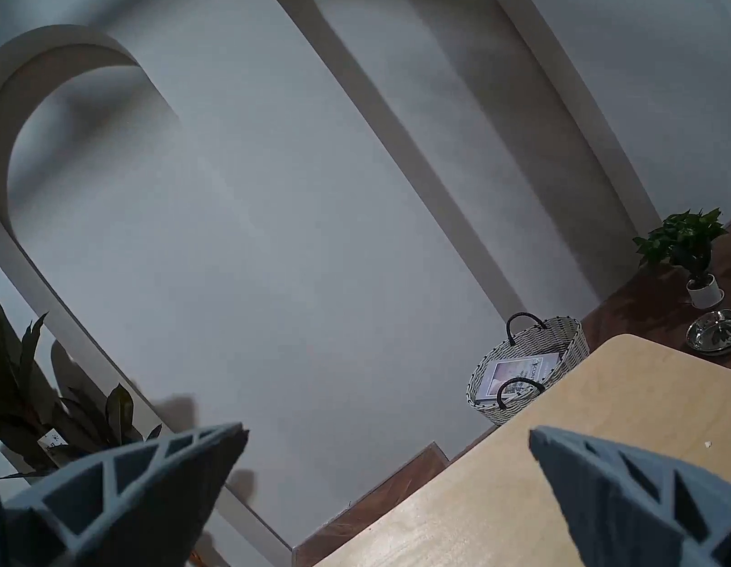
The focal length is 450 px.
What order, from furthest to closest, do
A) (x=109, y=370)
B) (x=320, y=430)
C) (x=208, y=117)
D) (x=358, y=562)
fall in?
1. (x=320, y=430)
2. (x=109, y=370)
3. (x=208, y=117)
4. (x=358, y=562)

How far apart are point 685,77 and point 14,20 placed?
8.482 ft

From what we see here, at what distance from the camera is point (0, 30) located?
51.95 inches

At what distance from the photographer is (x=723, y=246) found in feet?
5.278

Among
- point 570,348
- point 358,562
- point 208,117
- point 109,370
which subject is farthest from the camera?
point 109,370

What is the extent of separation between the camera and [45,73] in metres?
1.527

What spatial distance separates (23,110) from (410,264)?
1.576 m

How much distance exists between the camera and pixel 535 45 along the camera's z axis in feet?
5.576

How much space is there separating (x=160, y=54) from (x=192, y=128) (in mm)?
273

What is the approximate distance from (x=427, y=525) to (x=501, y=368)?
1062 millimetres

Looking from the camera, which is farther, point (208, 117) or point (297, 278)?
point (297, 278)

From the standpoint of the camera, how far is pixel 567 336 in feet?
4.282

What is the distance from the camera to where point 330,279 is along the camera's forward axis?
1.551 m

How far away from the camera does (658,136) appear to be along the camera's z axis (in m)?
1.638

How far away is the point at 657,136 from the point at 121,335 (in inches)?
88.53

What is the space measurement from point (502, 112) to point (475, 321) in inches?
34.05

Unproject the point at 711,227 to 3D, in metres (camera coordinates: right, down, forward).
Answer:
(1.232, -0.210, 1.416)

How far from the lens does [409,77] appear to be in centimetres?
170.9

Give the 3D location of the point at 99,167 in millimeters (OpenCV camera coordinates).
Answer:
(-985, -431, 1588)

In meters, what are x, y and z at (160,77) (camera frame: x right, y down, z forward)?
(-0.676, -0.682, 1.417)

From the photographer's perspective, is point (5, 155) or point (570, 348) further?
point (5, 155)

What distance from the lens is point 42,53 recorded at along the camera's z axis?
150.8 cm
